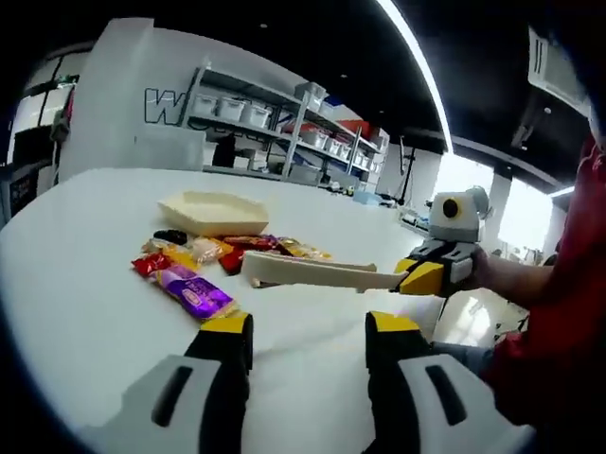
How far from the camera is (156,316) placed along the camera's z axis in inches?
4.58

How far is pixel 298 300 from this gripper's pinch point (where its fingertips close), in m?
0.08

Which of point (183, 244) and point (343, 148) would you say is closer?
point (183, 244)

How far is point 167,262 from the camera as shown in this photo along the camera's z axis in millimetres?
173

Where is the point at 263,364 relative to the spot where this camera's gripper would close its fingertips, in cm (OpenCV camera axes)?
(-2.8, 4.6, -1.0)

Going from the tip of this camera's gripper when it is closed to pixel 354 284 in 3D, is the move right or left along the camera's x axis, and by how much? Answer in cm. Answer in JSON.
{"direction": "right", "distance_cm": 3.5}

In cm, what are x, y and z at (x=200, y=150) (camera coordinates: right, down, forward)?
(-63.2, -45.4, 100.1)

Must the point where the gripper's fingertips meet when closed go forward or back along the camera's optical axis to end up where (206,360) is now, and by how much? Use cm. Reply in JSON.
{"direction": "back", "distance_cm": 6.3}

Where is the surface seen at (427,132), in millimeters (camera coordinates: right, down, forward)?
(3007, -2368, 3934)

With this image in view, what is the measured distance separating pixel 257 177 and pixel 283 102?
45.44 inches

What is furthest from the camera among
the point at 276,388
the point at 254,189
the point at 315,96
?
the point at 315,96

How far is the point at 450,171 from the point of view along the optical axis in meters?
4.41

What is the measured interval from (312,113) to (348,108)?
1.68m

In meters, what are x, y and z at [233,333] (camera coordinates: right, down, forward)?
(-0.038, 0.054, 0.087)

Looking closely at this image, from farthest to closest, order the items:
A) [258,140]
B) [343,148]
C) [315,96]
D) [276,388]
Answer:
[343,148] → [258,140] → [315,96] → [276,388]

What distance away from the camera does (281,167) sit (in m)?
3.14

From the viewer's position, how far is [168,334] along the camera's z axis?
107 millimetres

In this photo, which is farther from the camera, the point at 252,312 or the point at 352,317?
the point at 352,317

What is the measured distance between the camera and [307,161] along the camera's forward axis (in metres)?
3.50

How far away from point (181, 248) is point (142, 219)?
0.500ft

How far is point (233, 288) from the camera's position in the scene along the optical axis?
18.8cm

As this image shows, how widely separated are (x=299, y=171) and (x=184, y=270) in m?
2.50

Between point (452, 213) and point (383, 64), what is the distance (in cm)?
308.3

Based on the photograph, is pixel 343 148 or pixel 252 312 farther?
pixel 343 148

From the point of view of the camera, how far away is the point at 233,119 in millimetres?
1875

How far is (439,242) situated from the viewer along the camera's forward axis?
21.5 cm

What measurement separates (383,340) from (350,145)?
14.122 ft
